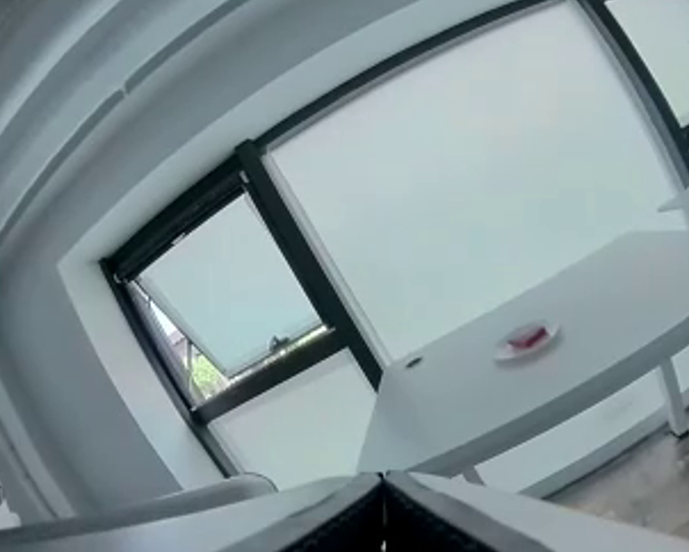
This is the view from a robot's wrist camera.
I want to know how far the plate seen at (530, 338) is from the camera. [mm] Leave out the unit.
601
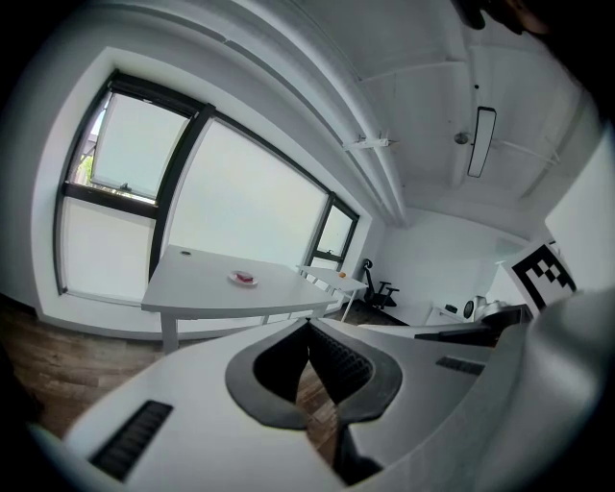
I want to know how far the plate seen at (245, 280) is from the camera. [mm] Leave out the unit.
634
